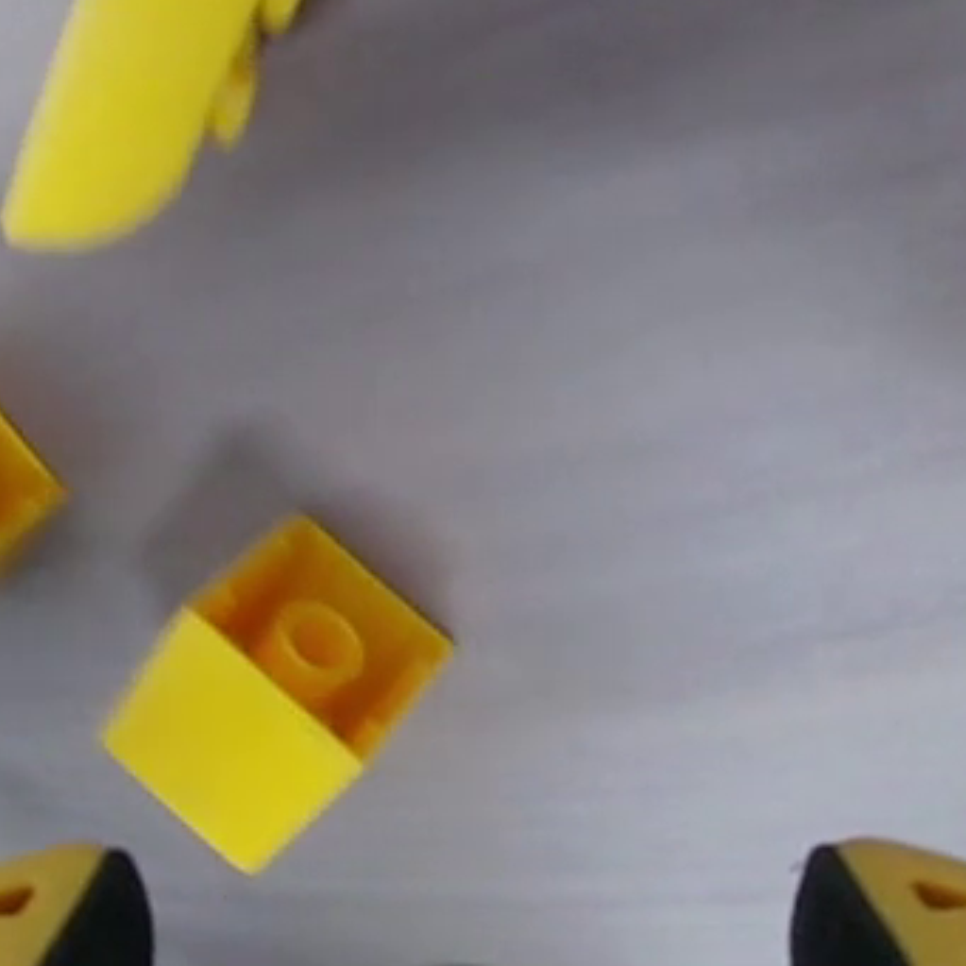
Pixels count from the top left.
Question: How wide is the yellow lego located at <290, 667> from the gripper's point of view?
Answer: Around 3.2 centimeters across.

